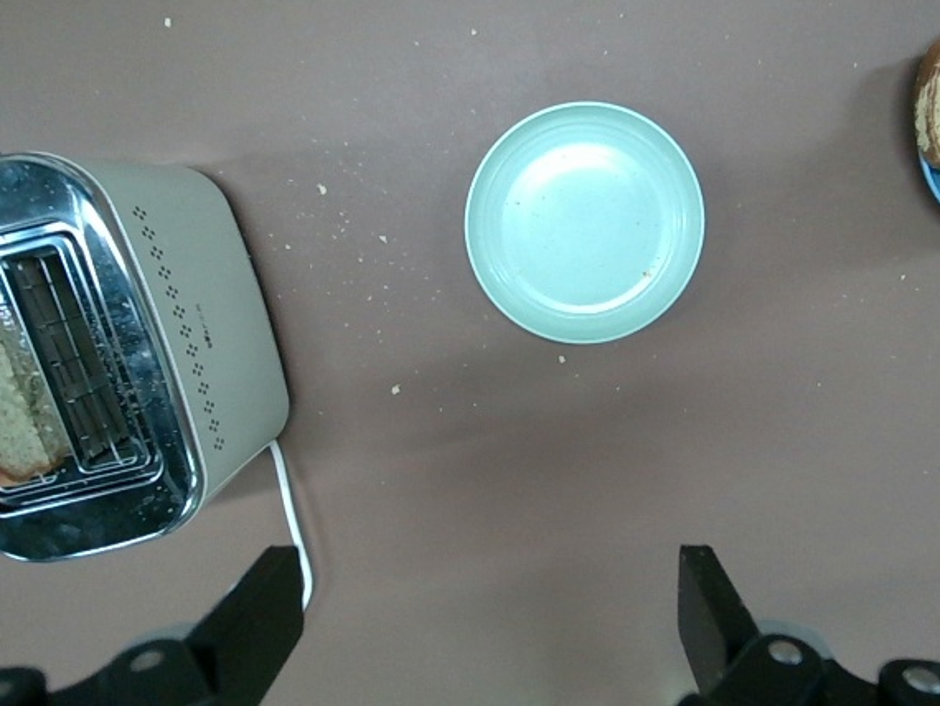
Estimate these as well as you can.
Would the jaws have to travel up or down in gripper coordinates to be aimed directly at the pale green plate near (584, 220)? Up.
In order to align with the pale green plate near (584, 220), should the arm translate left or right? Right.
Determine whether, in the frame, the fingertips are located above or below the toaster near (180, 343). Below.
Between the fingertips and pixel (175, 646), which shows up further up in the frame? The fingertips.
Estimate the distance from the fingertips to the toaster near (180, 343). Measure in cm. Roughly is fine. 32 cm.
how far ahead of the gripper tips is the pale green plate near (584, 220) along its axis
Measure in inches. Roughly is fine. 15 in.
